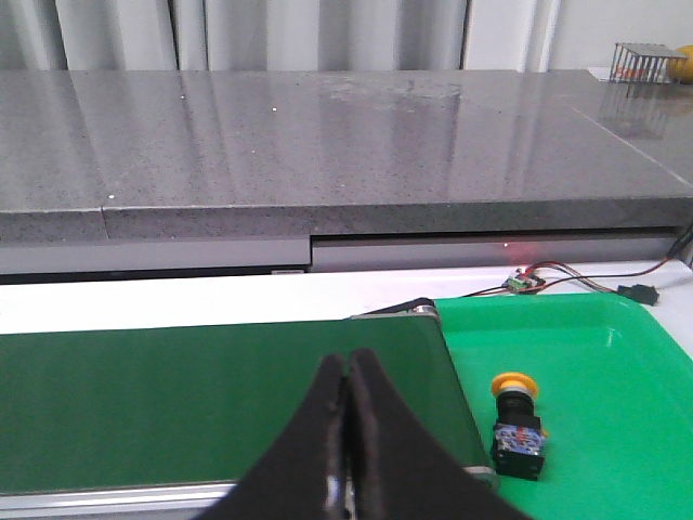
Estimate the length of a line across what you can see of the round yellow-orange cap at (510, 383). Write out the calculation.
Real span ≈ 3.6 cm
Endpoints: (492, 383), (537, 385)
Apparent span = √((537 - 492)² + (385 - 383)²) = 45 px
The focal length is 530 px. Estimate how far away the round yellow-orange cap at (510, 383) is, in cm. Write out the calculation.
Distance = focal length · real span / apparent span = 530 · 3.6 / 45 = 42.4 cm
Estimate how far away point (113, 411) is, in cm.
37.1
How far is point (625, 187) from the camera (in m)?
0.628
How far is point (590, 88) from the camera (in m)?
1.036
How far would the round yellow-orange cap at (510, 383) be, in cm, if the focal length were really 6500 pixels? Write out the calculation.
Distance = focal length · real span / apparent span = 6500 · 3.6 / 45 = 520.0 cm
